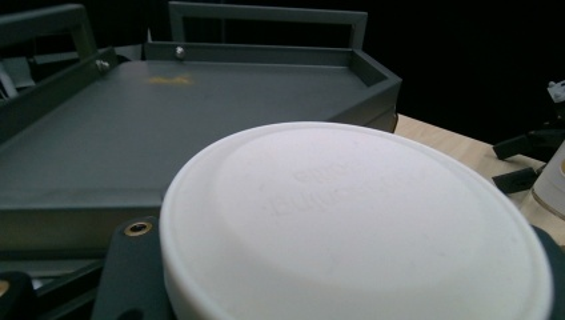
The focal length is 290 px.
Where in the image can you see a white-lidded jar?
[353, 220]

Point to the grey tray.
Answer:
(85, 143)

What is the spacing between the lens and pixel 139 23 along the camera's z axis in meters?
1.528

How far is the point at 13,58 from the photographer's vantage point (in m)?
1.731

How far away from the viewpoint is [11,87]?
1.776m

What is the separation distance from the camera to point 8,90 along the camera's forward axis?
1.774m
